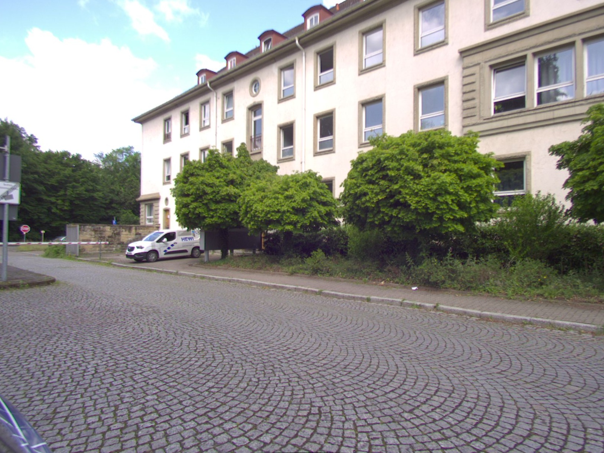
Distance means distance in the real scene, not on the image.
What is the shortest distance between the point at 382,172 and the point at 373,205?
38.4 inches

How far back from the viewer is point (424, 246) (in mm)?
10391

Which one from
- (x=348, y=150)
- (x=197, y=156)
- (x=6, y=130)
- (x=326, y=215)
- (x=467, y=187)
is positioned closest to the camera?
(x=467, y=187)

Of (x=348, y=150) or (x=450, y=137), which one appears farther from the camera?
(x=348, y=150)

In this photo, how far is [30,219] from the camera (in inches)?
2720

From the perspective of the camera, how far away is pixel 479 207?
9683 millimetres

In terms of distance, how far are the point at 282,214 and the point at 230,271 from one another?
408 cm

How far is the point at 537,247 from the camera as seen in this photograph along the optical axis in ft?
32.0

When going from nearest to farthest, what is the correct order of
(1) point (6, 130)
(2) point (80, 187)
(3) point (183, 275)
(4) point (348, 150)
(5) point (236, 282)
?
1. (5) point (236, 282)
2. (3) point (183, 275)
3. (4) point (348, 150)
4. (1) point (6, 130)
5. (2) point (80, 187)

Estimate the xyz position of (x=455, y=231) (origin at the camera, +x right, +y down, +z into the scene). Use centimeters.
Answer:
(394, 13, 957)

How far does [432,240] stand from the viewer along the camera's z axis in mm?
12665

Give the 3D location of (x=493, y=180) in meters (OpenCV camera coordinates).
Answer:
(4.89, -1.15, 9.54)

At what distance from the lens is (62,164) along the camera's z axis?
70023 millimetres

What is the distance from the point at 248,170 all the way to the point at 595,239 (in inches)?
542

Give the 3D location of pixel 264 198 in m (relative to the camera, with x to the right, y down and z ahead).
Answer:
(-1.47, -1.05, 14.81)

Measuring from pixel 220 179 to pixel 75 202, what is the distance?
63.2m

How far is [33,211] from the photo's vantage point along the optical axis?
212ft

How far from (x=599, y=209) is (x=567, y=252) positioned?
15.2 ft

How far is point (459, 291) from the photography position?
31.4 feet

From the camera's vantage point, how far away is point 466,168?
980 cm

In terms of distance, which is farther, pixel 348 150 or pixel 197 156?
pixel 197 156

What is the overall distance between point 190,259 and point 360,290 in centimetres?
1515

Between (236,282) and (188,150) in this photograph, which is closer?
(236,282)
